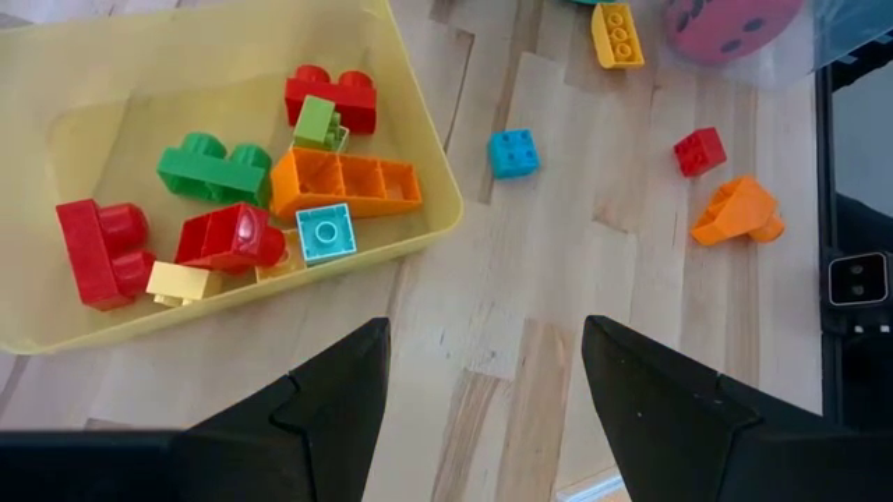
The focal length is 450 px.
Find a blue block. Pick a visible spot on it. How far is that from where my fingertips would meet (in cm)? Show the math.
Where the fingertips would meet: pixel (492, 334), depth ≈ 11.0 cm
Blue block: pixel (324, 222), depth ≈ 28.8 cm
Forward = object depth - fingertip depth = 28.8 - 11.0 = 17.8 cm
Right of the fingertips ≈ -9.1 cm
Down from the fingertips ≈ -4.0 cm
Total distance = √(forward² + right² + down²) = √(17.8² + (-9.1)² + (-4.0)²) = 20.4 cm
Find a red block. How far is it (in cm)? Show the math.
Position in the image: (106, 230)
Edges: (98, 207), (125, 304)
Size in the image = √((125 - 98)² + (304 - 207)²) = 101 px
True size ≈ 6.3 cm
Distance = focal length × true size / size in the image = 450 × 6.3 / 101 = 28.1 cm
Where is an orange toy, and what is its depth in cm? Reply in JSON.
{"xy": [740, 214], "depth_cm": 37.6}
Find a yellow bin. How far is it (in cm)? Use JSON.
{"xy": [119, 82], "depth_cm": 31.9}
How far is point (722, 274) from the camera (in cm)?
39.5
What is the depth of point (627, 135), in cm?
40.9
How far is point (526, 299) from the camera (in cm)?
35.2
